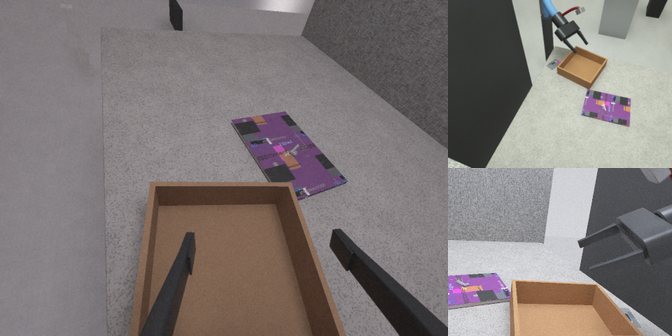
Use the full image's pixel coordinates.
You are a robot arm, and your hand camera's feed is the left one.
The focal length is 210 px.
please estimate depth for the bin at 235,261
Around 30.5 centimetres.
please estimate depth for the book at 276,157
Around 44.3 centimetres.
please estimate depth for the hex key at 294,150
Around 45.5 centimetres.
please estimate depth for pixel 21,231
Around 105.9 centimetres.
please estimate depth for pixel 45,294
Around 91.9 centimetres.
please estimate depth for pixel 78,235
Around 108.8 centimetres.
